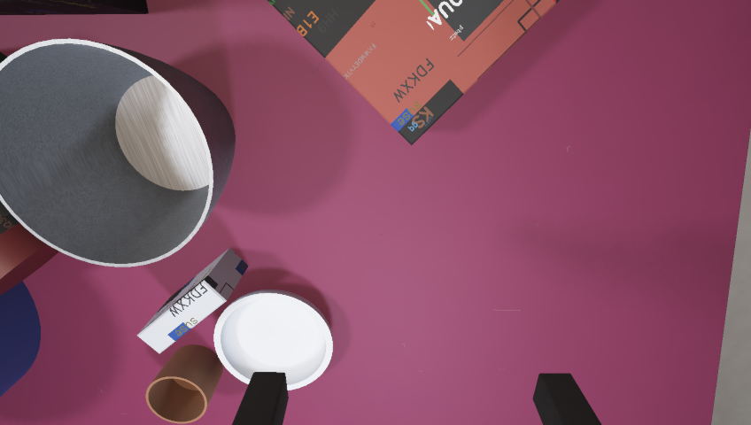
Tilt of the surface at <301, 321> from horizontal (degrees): 0 degrees
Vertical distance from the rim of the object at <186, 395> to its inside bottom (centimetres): 2.4 cm
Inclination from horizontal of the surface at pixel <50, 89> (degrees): 80 degrees
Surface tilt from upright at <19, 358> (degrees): 1 degree
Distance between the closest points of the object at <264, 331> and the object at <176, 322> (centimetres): 0.9 cm
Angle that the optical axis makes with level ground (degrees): 70 degrees
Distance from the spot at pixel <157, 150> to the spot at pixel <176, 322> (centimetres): 8.9 cm
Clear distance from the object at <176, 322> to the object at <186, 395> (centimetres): 2.3 cm
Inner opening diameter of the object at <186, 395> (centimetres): 3.3 cm
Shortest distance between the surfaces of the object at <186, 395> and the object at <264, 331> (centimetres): 1.0 cm
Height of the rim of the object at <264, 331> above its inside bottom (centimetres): 1.0 cm
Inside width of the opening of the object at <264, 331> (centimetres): 6.3 cm
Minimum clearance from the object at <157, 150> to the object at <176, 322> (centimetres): 2.9 cm
